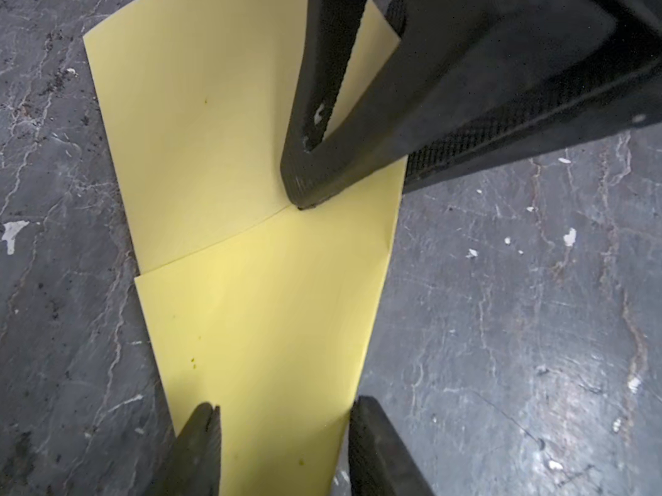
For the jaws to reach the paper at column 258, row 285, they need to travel 1cm to the left, 1cm up and 4cm forward.
